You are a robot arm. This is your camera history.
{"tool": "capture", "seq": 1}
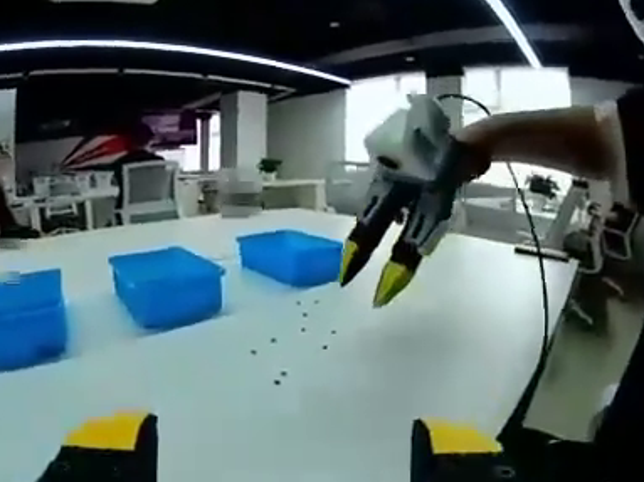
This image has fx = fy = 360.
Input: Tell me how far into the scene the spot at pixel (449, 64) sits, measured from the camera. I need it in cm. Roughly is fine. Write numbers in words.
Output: Four hundred thirty-two centimetres.
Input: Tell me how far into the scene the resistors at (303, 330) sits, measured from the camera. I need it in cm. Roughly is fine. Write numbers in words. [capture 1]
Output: Thirty-eight centimetres.
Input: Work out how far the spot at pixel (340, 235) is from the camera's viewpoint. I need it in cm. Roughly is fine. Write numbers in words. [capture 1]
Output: Ninety-two centimetres.
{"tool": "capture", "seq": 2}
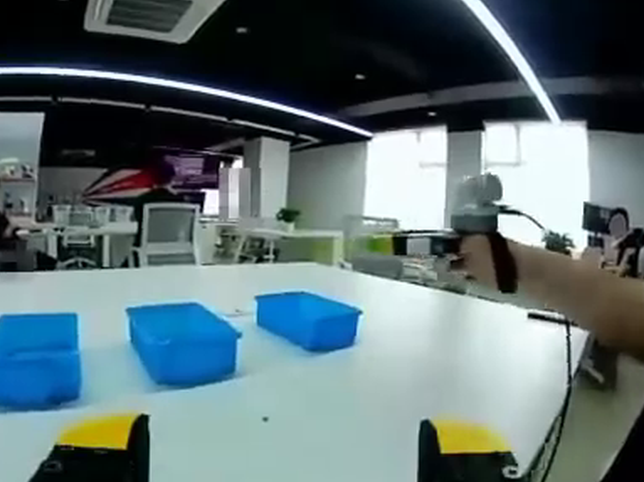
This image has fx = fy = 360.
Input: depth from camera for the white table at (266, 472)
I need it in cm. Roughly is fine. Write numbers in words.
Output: Twenty-four centimetres.
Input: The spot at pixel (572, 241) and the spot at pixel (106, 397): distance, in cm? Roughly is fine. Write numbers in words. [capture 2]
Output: Three hundred sixty-one centimetres.
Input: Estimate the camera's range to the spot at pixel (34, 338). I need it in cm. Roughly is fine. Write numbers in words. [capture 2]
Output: Thirty-five centimetres.
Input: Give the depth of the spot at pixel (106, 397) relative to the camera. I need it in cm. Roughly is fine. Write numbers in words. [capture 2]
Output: Thirty centimetres.
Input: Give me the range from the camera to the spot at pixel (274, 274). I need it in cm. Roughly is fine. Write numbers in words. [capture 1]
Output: Fifty-six centimetres.
